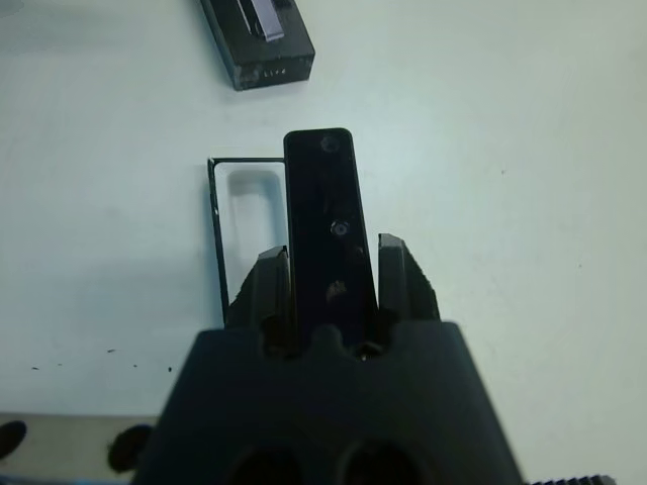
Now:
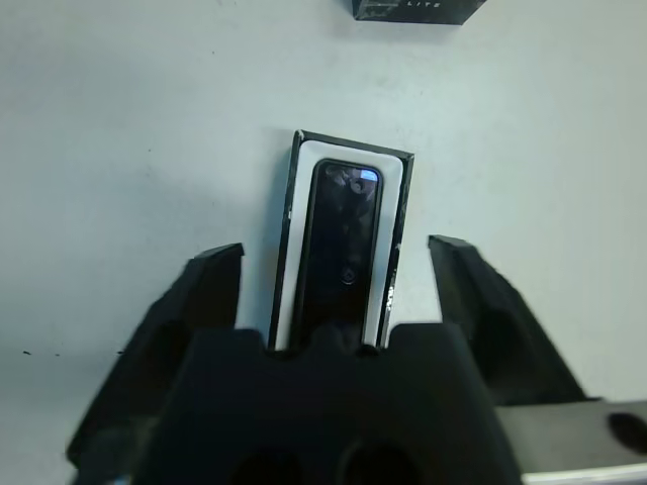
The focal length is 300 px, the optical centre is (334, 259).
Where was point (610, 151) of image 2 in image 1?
[441, 132]
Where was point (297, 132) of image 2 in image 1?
[209, 160]
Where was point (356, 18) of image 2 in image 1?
[236, 90]
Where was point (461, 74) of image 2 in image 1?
[318, 108]
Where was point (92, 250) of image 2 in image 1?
[78, 276]
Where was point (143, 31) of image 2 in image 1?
[93, 125]
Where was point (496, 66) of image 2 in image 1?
[340, 98]
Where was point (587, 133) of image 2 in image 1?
[420, 125]
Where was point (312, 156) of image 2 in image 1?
[223, 173]
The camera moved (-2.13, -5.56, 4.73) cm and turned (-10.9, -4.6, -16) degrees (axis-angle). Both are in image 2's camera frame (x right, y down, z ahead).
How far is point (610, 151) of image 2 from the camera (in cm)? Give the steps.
Match in image 1: (441, 132)
Lens distortion: small
Without the rotation = (441, 132) rotated by (10.9, 4.6, 16) degrees = (525, 97)
Disparity in x = 525 − 610 = -85 px
Pixels from centre = 525 − 334 = 191 px
Depth = (focal length × move right − pixels from centre × move ahead) ÷ disparity = (300 × (-2.13) − 191 × 4.73) ÷ (-85) = (-639 − 903.43) ÷ (-85) = -1542.43 ÷ (-85) = 18.1 cm
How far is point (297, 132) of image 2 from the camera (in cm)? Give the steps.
Match in image 1: (209, 160)
Lens distortion: small
Without the rotation = (209, 160) rotated by (10.9, 4.6, 16) degrees = (268, 65)
Disparity in y = 65 − 132 = -67 px
Pixels from centre = 65 − 259 = -194 px
Depth = (focal length × move down − pixels from centre × move ahead) ÷ disparity = (300 × (-5.56) − (-194) × 4.73) ÷ (-67) = (-1668 − (-917.62)) ÷ (-67) = -750.38 ÷ (-67) = 11.2 cm
